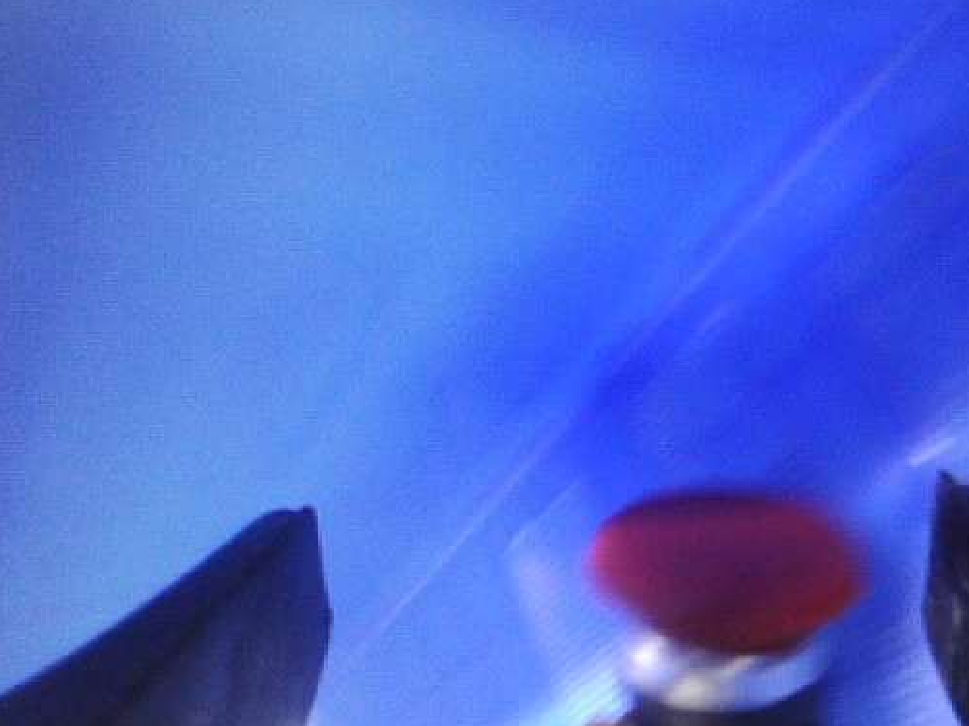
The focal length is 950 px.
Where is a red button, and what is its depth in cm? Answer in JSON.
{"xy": [724, 570], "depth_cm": 12.9}
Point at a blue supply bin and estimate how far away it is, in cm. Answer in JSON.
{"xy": [460, 213], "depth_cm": 12.9}
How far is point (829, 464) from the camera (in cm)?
15.2
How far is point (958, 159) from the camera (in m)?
0.134
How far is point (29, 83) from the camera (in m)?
0.088
